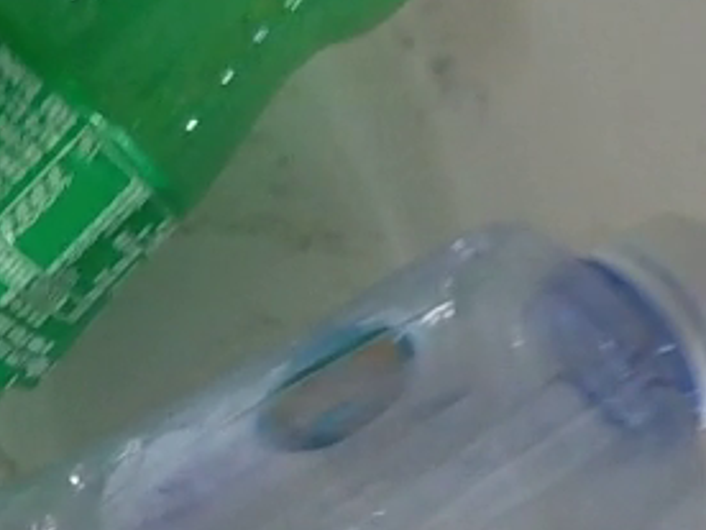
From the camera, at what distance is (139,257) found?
4.86 inches

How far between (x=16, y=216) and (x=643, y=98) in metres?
0.130

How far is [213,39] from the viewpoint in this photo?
11.5 centimetres

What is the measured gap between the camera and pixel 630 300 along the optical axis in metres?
0.134

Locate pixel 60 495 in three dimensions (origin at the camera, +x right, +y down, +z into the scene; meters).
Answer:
(-0.043, 0.034, 0.146)

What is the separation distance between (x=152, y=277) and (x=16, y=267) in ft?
0.177

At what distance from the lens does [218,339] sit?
6.32 inches

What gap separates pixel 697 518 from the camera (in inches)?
6.85

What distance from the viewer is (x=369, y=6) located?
0.427 feet

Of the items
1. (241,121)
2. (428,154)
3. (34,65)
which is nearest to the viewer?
(34,65)

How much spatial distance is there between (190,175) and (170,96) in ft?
0.038

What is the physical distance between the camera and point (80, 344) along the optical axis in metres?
0.154

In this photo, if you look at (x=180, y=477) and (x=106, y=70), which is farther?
(x=180, y=477)

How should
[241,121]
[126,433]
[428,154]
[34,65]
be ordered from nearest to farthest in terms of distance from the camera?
[34,65]
[241,121]
[126,433]
[428,154]

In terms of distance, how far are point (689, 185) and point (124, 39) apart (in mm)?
123

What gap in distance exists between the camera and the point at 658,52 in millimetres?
197

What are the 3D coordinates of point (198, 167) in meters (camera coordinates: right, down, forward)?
(-0.018, -0.011, 0.121)

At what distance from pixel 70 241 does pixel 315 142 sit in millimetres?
70

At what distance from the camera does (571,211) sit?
0.603 feet

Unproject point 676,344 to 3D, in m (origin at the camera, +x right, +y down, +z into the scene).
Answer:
(0.044, 0.011, 0.135)

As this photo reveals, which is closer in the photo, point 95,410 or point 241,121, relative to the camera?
point 241,121

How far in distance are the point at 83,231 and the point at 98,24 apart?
2.2 centimetres

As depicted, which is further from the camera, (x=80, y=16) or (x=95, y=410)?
(x=95, y=410)
